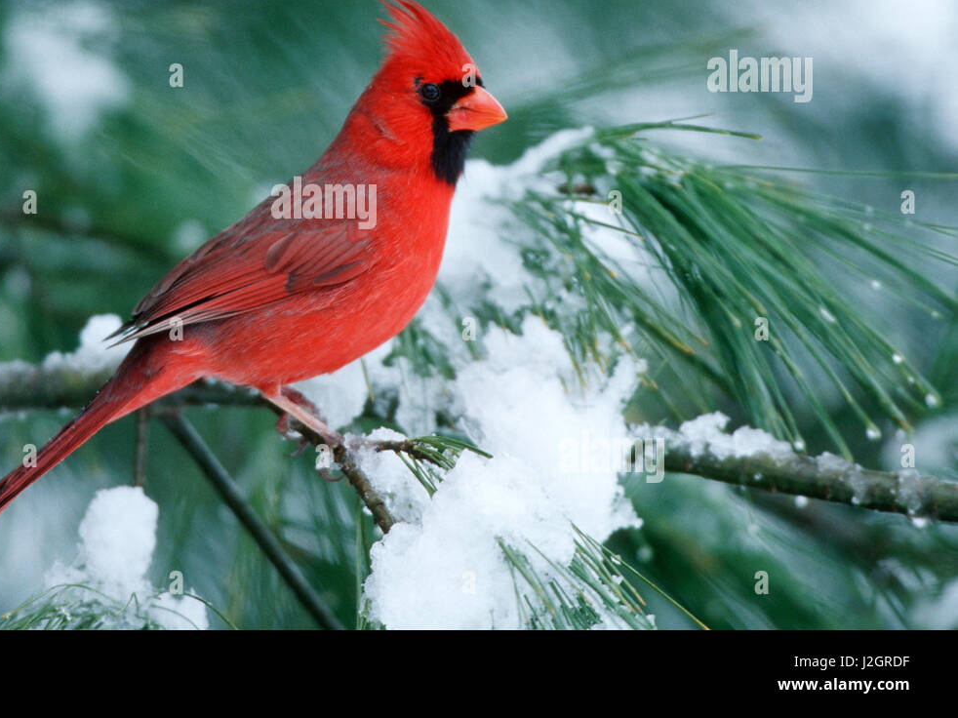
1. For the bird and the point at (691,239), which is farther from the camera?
The bird
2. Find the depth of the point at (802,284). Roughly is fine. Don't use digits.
Three hundred fifty-eight millimetres
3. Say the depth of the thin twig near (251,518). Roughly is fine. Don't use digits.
Three hundred eighty-eight millimetres
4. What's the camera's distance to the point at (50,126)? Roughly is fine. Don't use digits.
Four hundred forty-seven millimetres
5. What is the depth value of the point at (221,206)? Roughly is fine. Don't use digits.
Four hundred ninety-four millimetres
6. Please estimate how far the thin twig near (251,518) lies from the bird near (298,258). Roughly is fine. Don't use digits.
Eighty-three millimetres
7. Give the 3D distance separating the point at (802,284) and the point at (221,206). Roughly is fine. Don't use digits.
Two hundred six millimetres
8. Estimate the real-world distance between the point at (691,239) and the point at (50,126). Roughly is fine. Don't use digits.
One hundred ninety-nine millimetres
